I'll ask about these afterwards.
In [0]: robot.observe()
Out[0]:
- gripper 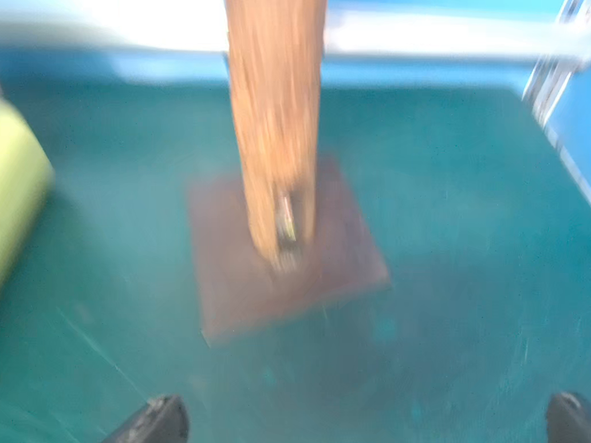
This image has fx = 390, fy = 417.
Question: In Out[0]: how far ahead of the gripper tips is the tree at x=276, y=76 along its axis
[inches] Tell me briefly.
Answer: 5.6 inches or so.

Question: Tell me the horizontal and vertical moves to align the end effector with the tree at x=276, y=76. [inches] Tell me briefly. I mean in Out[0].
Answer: Shift 1.6 inches left and 2.3 inches up.

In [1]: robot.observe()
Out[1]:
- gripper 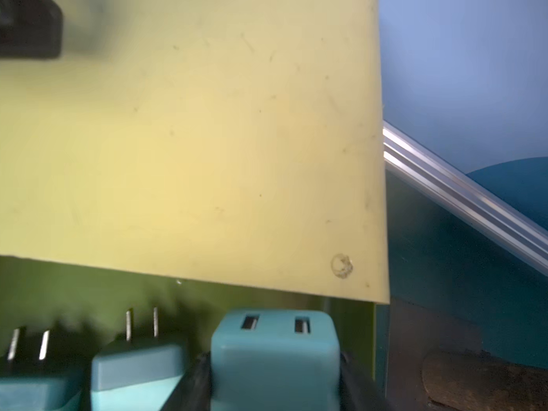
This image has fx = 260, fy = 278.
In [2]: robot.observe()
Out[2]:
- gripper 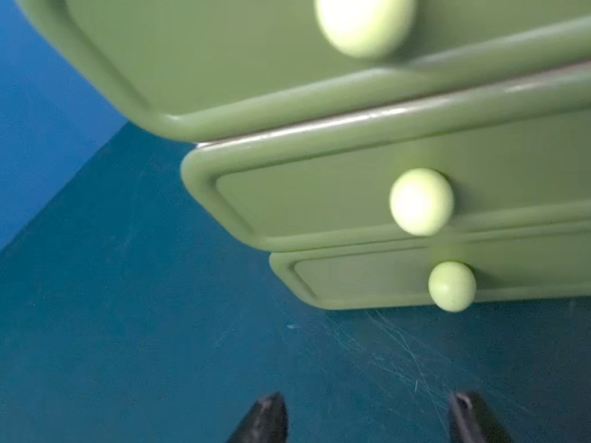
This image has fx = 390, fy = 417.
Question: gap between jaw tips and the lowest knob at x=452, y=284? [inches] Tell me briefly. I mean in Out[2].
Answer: That's about 4.0 inches.

